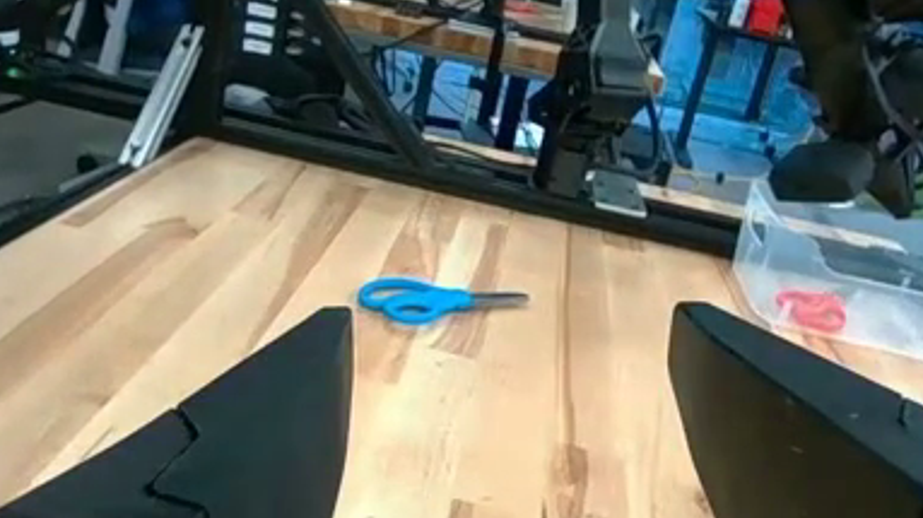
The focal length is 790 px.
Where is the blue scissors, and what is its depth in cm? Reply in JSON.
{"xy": [408, 302], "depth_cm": 53.8}
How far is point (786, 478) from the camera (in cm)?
7.8
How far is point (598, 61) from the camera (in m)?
0.688
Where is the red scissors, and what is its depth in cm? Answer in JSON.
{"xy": [815, 307], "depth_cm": 61.8}
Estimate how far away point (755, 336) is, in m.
0.092
